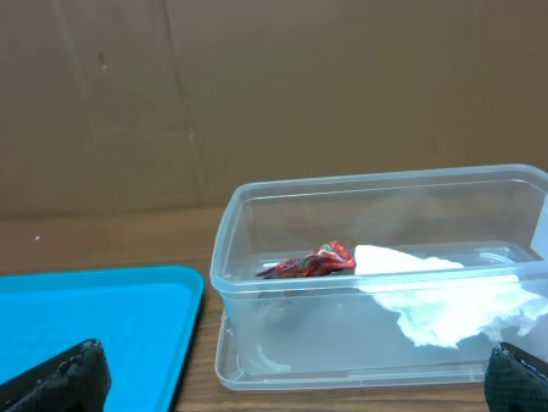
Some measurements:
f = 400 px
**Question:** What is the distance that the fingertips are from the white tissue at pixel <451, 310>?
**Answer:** About 234 mm.

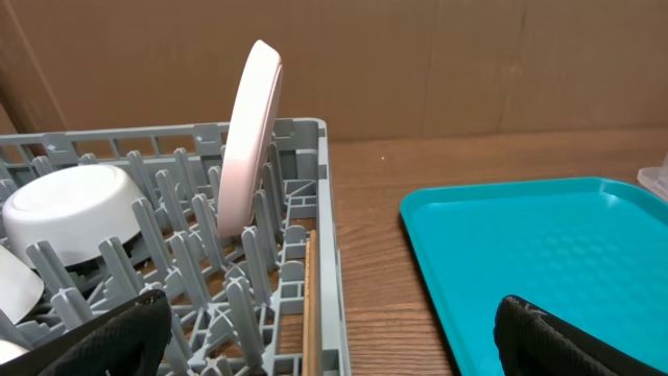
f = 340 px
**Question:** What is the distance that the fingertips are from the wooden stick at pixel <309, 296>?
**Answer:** About 186 mm.

